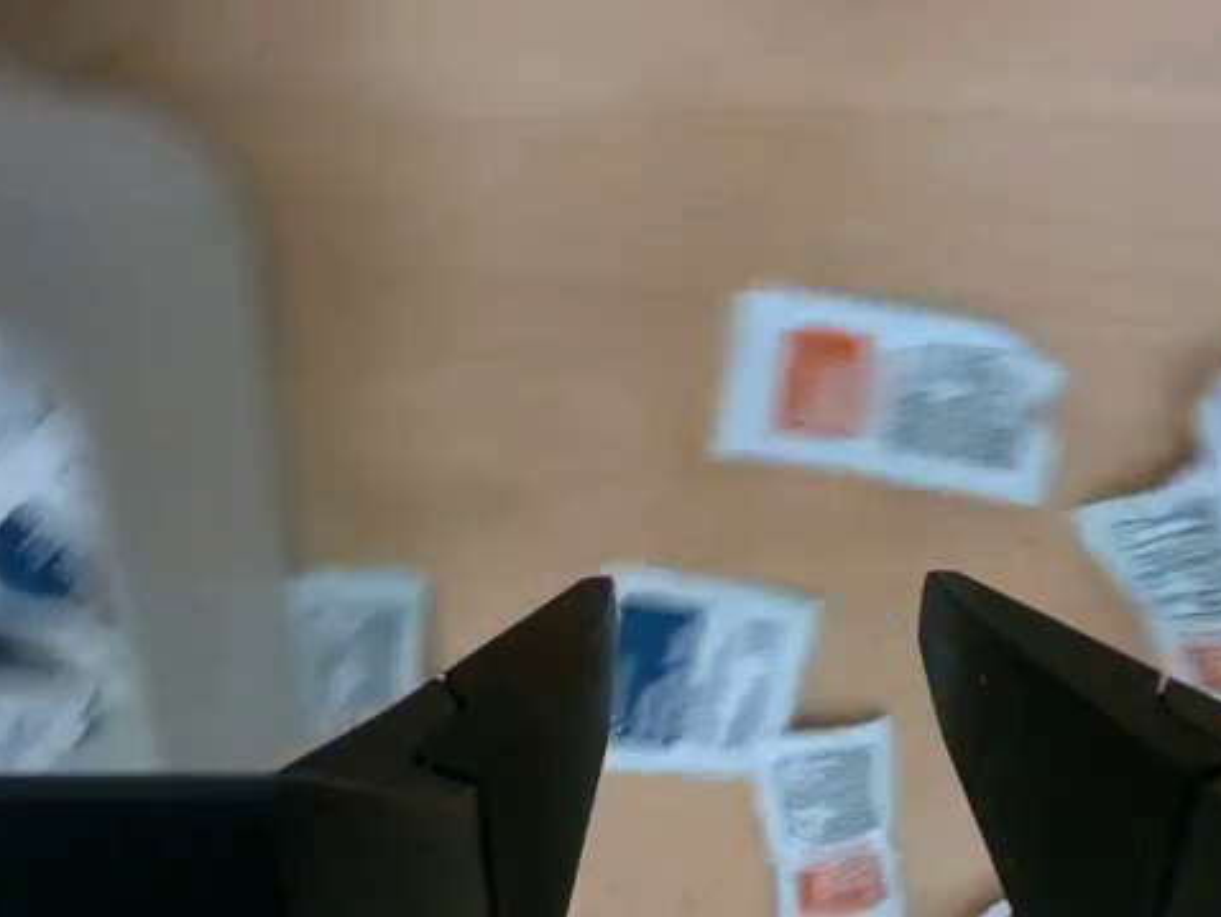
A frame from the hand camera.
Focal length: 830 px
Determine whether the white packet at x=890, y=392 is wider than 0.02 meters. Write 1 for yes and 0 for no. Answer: 1
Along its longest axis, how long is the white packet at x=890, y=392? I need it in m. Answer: 0.060 meters
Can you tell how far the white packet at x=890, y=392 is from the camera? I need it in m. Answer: 0.155 meters
